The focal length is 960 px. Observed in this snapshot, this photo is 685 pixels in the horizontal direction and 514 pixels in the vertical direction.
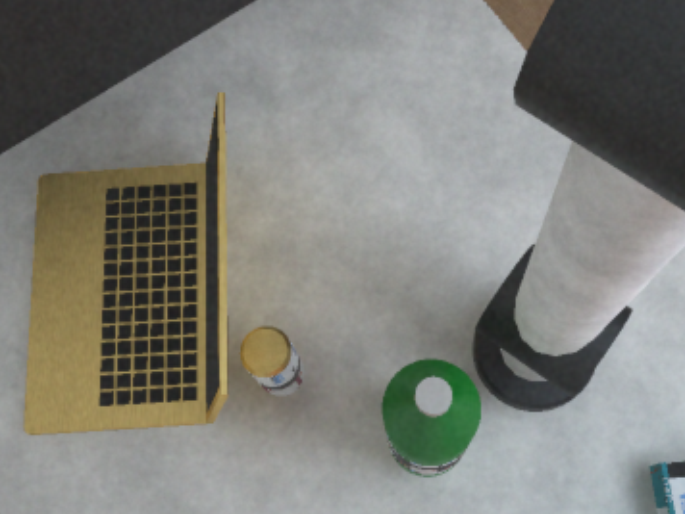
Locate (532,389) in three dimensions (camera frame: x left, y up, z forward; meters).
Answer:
(-0.207, -0.144, 1.047)

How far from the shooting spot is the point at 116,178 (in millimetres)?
1176

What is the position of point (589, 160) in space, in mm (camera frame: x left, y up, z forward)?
(-114, 44, 437)

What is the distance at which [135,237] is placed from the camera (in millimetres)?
1152

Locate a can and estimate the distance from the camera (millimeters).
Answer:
(272, 360), 975 millimeters

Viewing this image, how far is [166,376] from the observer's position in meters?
1.101

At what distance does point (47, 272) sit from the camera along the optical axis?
114.7cm

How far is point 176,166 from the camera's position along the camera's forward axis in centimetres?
117.5

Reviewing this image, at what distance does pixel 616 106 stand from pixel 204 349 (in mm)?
825

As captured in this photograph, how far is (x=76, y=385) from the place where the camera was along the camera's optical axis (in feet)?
3.629

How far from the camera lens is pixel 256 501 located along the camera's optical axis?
3.505 ft

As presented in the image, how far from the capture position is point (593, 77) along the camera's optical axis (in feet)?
1.115

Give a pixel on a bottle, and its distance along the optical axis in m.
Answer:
(430, 416), 0.791 m
